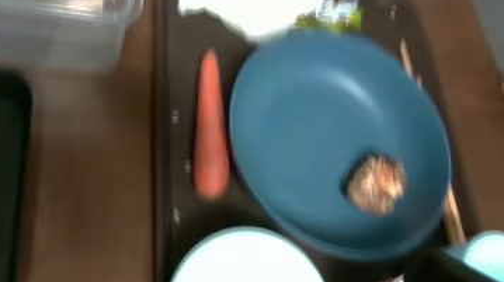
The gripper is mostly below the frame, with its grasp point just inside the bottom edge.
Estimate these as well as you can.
- Is the carrot positioned to the left or right of the gripper in this frame?
- Right
- How far should I advance the hand so its fingertips are level with the carrot? (Unit: centimeters)
- Approx. 24.0 cm
